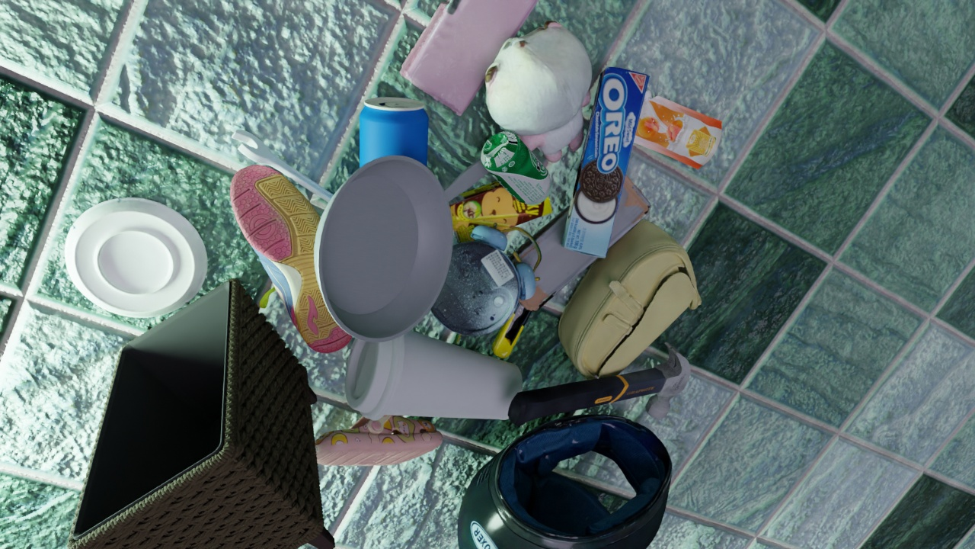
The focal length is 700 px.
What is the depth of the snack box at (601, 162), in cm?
86.4
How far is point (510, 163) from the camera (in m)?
0.805
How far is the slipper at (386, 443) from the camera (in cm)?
97.3
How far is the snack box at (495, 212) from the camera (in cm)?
90.4
